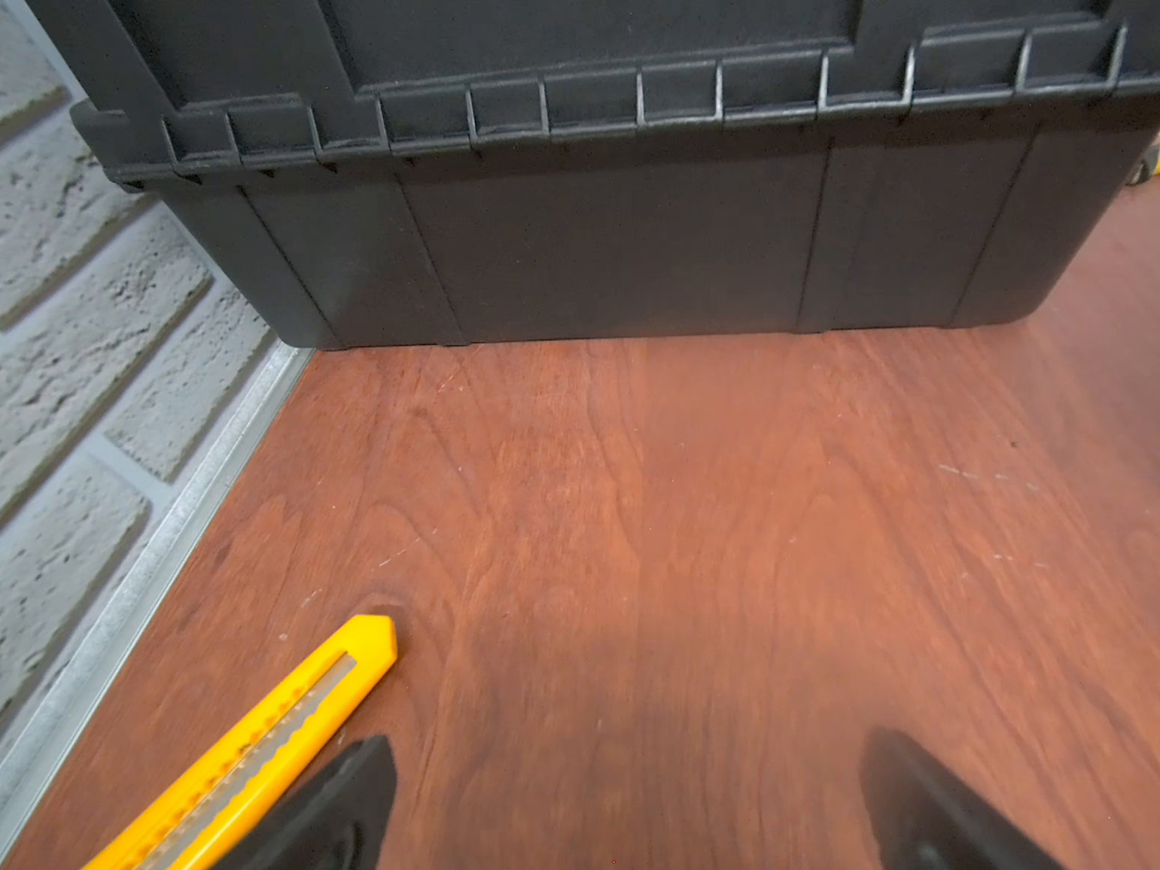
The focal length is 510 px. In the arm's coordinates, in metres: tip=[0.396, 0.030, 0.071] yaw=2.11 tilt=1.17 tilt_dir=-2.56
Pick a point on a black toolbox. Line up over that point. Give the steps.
Black toolbox: at (434, 171)
Where the gripper would land: (660, 813)
Offset right in the image: about -0.072 m
Offset up in the image: about 0.187 m
Image right, in the arm's axes = (cos(yaw), sin(yaw)) = (cos(2.11), sin(2.11)) = (-0.513, 0.858)
Image up, in the arm's axes = (-sin(yaw), cos(yaw)) = (-0.858, -0.513)
Move = offset right * image right + offset up * image up = -0.072 * (-0.513, 0.858) + 0.187 * (-0.858, -0.513) = (-0.124, -0.158) m
Goal = tip + move = (0.396, 0.030) + (-0.124, -0.158) = (0.272, -0.128) m
Distance to move = sqrt((-0.124)^2 + (-0.158)^2) = 0.201 m
Lined up before the move (within 0.02 m)? 0.201 >= 0.02, so no
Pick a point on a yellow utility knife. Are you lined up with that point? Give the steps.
Yellow utility knife: at (239, 779)
Where the gripper would land: (660, 813)
Offset right in the image: about -0.121 m
Offset up in the image: about 0.007 m
Image right, in the arm's axes = (cos(yaw), sin(yaw)) = (cos(2.11), sin(2.11)) = (-0.513, 0.858)
Image up, in the arm's axes = (-sin(yaw), cos(yaw)) = (-0.858, -0.513)
Move = offset right * image right + offset up * image up = -0.121 * (-0.513, 0.858) + 0.007 * (-0.858, -0.513) = (0.056, -0.107) m
Goal = tip + move = (0.396, 0.030) + (0.056, -0.107) = (0.452, -0.077) m
Distance to move = sqrt(0.056^2 + (-0.107)^2) = 0.121 m
Lined up (within 0.02 m)? 0.121 >= 0.02, so no
